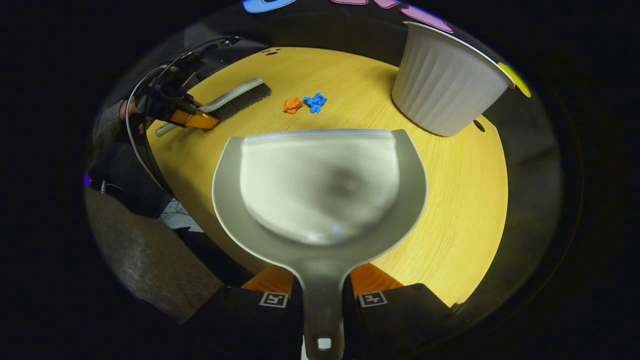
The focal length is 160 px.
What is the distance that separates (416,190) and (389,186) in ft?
0.107

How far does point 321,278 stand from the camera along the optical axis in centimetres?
9.4

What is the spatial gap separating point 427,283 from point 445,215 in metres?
0.123

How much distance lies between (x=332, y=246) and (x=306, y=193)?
6.4 cm

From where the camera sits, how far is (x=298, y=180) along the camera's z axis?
163 mm

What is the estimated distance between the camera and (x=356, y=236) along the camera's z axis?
141 mm

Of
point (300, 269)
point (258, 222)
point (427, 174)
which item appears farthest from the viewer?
point (427, 174)

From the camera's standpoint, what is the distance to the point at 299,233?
0.479 feet

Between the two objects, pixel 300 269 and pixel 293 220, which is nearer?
pixel 300 269

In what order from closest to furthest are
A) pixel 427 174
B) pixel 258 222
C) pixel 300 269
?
1. pixel 300 269
2. pixel 258 222
3. pixel 427 174

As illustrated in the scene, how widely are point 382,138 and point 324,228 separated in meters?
0.127

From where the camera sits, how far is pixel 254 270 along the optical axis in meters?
0.172

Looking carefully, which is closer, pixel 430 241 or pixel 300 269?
pixel 300 269

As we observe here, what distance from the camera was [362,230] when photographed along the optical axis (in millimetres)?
143

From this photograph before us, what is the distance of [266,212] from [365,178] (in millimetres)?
108

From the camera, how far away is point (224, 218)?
4.57 inches

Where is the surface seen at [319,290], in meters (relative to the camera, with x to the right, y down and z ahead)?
(-0.001, 0.079, 0.083)

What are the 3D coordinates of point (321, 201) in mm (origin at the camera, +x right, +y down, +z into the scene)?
(0, 20, 157)

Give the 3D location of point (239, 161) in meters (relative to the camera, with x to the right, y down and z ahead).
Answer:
(-0.094, -0.030, 0.164)

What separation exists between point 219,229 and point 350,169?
0.204 m

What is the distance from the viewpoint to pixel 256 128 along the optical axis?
0.255 meters

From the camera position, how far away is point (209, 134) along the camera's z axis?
25.7 centimetres
